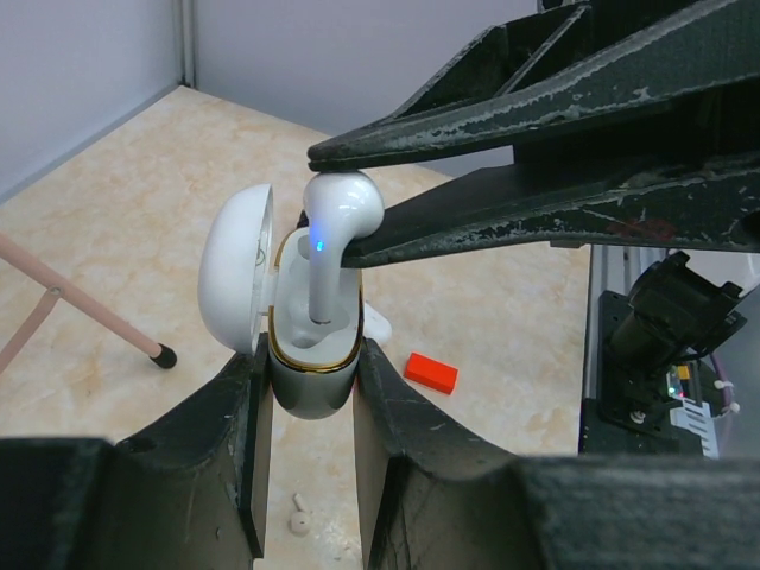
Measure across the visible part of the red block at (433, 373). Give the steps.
Physical size ≈ 5.1 cm
Edges: (408, 364), (455, 382)
Apparent size = √((455 - 408)² + (382 - 364)²) = 50 px
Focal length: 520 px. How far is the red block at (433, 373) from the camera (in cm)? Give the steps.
Distance = focal length × physical size / apparent size = 520 × 5.1 / 50 = 53.0 cm
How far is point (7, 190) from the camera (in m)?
0.658
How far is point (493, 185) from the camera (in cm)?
10.7
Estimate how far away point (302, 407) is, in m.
0.126
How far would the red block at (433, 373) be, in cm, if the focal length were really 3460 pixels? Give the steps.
Distance = focal length × physical size / apparent size = 3460 × 5.1 / 50 = 352.9 cm
